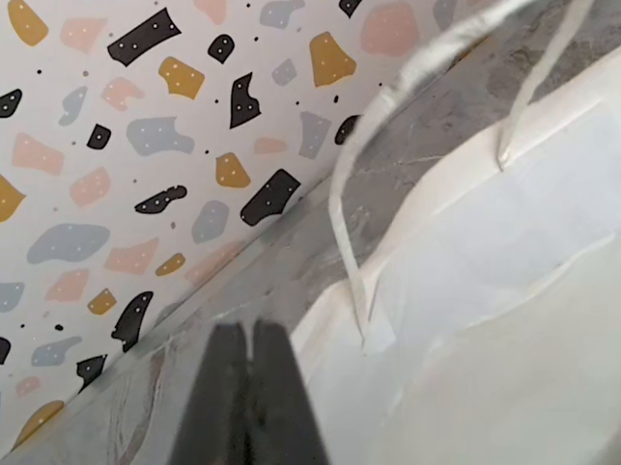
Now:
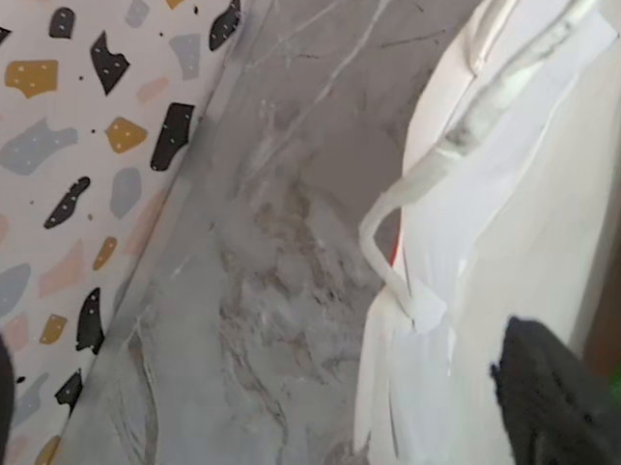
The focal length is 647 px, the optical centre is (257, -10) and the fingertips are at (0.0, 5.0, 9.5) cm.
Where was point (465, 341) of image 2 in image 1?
[412, 409]
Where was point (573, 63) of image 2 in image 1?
[605, 212]
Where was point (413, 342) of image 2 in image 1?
[357, 357]
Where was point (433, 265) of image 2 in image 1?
[404, 309]
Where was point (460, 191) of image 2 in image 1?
[452, 265]
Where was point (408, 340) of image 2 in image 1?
[353, 351]
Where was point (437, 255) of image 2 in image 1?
[411, 305]
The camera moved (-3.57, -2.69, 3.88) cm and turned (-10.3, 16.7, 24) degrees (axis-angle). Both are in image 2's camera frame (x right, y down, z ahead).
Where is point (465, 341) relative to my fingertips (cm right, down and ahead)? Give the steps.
In image 1: (412, 409)
Lens distortion: small
With the camera's turn undone = (412, 409) rotated by (10.3, -16.7, -24) degrees = (334, 197)
Parallax in y = 197 - 341 = -144 px
Pixels from centre = 197 - (-10) = 207 px
Depth = (focal length × move down - pixels from centre × move ahead) / parallax = (647 × (-2.69) - 207 × 3.88) / (-144) = (-1740.43 - 803.16) / (-144) = -2543.59 / (-144) = 17.7 cm
Right of the camera ≈ 5.7 cm
Down from the camera ≈ 9.0 cm
Offset = (right, down, depth) - fingertips = (5.7, 9.0, 17.7) - (0.0, 5.0, 9.5) = (5.7, 4.0, 8.2) cm
If I closed now, would that point be between the fingertips? no
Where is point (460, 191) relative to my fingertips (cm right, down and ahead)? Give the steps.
In image 1: (452, 265)
Lens distortion: small
With the camera's turn undone = (452, 265) rotated by (10.3, -16.7, -24) degrees = (319, 73)
Parallax in x = 319 - 460 = -141 px
Pixels from centre = 319 - 257 = 62 px
Depth = (focal length × move right - pixels from centre × move ahead) / parallax = (647 × (-3.57) - 62 × 3.88) / (-141) = (-2309.79 - 240.56) / (-141) = -2550.35 / (-141) = 18.1 cm
Right of the camera ≈ 5.7 cm
Down from the camera ≈ 5.3 cm
Offset = (right, down, depth) - fingertips = (5.7, 5.3, 18.1) - (0.0, 5.0, 9.5) = (5.7, 0.3, 8.6) cm
If I closed now, would that point be between the fingertips? no
